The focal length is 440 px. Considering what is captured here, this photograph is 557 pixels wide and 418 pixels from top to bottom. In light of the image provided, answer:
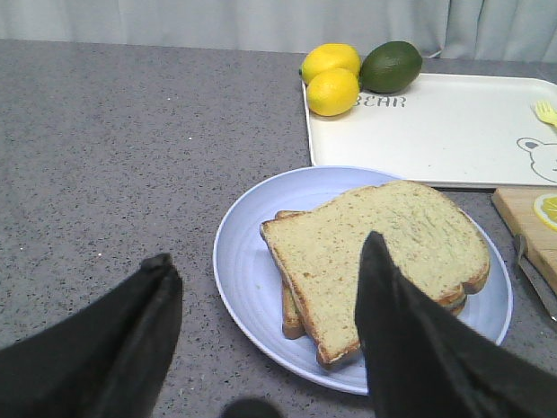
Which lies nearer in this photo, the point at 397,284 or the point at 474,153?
the point at 397,284

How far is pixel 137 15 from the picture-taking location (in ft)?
2.233

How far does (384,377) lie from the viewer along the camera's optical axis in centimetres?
10.1

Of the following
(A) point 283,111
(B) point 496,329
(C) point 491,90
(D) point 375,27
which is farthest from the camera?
(D) point 375,27

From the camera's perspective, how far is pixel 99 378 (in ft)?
0.240

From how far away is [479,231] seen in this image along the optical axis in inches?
13.16

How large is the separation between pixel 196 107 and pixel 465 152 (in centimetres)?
33.6

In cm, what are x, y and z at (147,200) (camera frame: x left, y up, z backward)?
(12.6, 0.8, -42.5)

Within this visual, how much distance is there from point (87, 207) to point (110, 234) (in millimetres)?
46

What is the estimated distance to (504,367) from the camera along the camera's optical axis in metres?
0.072

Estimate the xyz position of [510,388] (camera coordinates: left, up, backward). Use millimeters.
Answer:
(-34, -26, -66)

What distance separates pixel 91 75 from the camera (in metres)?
0.625

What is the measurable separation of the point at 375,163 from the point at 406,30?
13.18 inches

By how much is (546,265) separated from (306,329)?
0.714 feet

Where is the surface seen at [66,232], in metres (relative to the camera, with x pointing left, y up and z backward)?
(0.185, -0.020, -0.390)

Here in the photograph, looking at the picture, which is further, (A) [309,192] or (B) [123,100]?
(B) [123,100]

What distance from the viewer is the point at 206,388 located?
0.290 metres

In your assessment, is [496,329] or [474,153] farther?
[474,153]

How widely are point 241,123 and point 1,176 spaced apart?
0.859ft

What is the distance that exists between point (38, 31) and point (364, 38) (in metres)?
0.526

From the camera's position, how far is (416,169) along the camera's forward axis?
1.579 feet

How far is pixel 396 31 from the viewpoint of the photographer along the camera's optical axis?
70.4 centimetres

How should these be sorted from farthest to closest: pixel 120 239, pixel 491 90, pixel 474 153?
pixel 491 90
pixel 474 153
pixel 120 239
